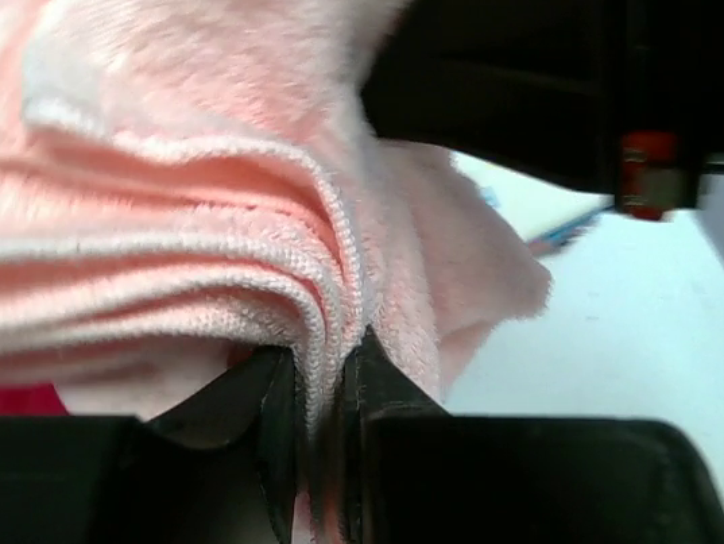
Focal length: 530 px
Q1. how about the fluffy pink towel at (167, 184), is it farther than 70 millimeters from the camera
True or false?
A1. True

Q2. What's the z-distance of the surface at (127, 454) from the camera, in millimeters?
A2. About 39 millimeters.

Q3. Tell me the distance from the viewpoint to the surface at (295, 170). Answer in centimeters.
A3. 13.5 centimeters from the camera.

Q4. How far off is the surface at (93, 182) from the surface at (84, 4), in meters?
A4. Best guess: 0.049 meters.

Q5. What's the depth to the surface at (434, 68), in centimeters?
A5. Maybe 13.3 centimeters.

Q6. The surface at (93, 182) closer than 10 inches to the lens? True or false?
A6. True

